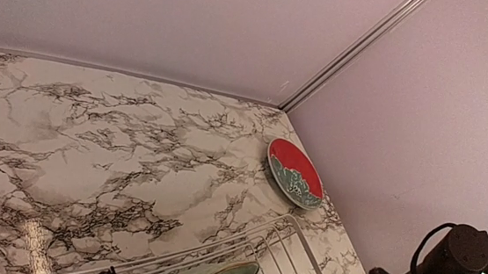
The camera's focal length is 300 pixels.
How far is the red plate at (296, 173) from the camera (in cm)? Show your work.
Actual span ~ 21.0 cm
Opposite edges: (274, 138), (314, 208)
Span in the image = sqrt((314 - 274)**2 + (208 - 138)**2) = 81 px
Depth = focal length * actual span / span in the image = 300 * 21.0 / 81 = 77.8 cm
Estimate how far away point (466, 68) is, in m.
0.646
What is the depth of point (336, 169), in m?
0.902
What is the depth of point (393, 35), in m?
0.797
